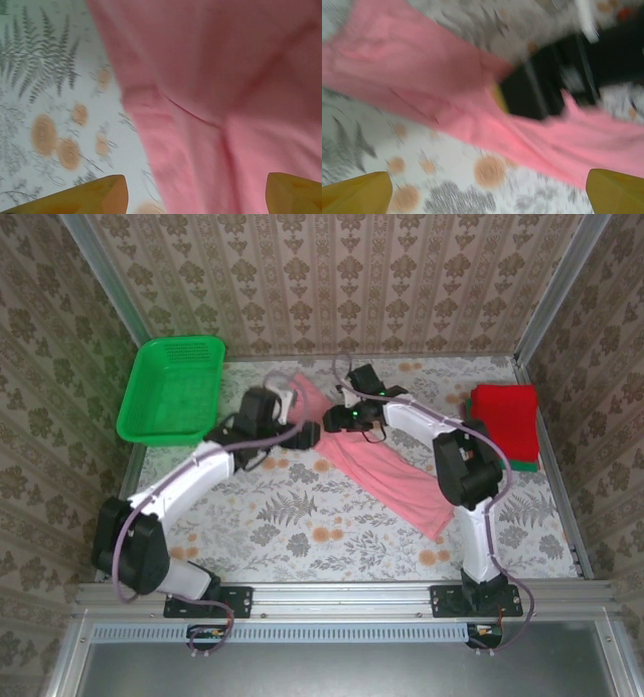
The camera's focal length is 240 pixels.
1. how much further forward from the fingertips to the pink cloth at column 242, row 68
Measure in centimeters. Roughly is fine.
7 cm
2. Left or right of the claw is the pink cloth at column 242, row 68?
Right
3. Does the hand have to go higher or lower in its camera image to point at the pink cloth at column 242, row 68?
Up
